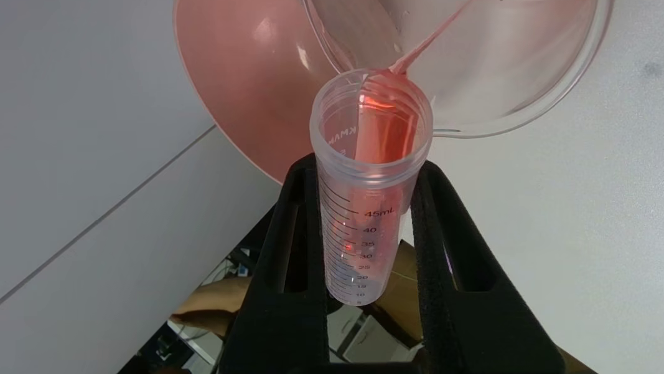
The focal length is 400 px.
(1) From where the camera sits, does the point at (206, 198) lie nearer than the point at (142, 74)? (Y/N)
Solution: N
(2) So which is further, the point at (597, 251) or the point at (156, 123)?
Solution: The point at (156, 123)
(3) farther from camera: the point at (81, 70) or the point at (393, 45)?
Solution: The point at (81, 70)
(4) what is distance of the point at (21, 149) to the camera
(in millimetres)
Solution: Roughly 267 mm
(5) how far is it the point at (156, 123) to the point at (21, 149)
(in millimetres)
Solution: Roughly 113 mm
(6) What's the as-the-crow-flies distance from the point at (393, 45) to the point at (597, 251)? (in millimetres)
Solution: Roughly 189 mm
